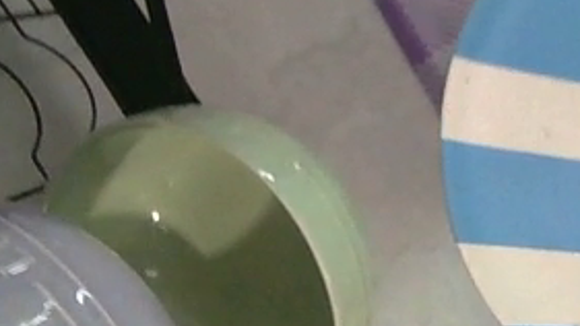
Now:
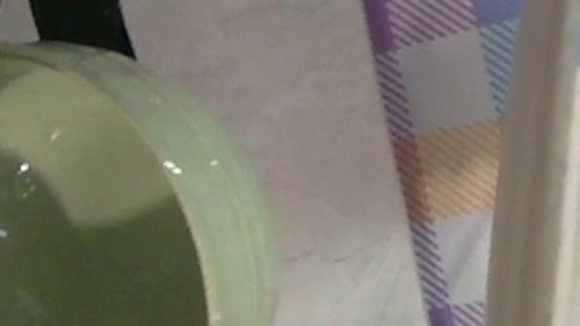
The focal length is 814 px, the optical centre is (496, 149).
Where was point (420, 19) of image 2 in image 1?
[442, 22]
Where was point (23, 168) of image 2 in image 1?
[156, 217]
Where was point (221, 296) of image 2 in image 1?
[325, 252]
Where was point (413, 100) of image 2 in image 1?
hidden
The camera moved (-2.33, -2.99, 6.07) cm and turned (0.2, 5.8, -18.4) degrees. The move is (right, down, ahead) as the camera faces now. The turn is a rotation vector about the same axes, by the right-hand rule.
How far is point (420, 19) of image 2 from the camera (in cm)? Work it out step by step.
Match in image 1: (442, 22)
Lens distortion: small
With the camera's turn undone = (442, 22) rotated by (-0.2, -5.8, 18.4) degrees = (403, 0)
Disparity in y = 0 - 19 = -19 px
Pixels from centre = 0 - 149 = -149 px
Depth = (focal length * move down - pixels from centre * move ahead) / disparity = (814 * (-2.99) - (-149) * 6.07) / (-19) = (-2433.86 - (-904.43)) / (-19) = -1529.43 / (-19) = 80.5 cm
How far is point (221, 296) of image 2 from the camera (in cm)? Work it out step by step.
Match in image 1: (325, 252)
Lens distortion: small
With the camera's turn undone = (325, 252) rotated by (-0.2, -5.8, 18.4) degrees = (213, 183)
Disparity in y = 183 - 296 = -113 px
Pixels from centre = 183 - 149 = 34 px
Depth = (focal length * move down - pixels from centre * move ahead) / disparity = (814 * (-2.99) - 34 * 6.07) / (-113) = (-2433.86 - 206.38) / (-113) = -2640.24 / (-113) = 23.4 cm
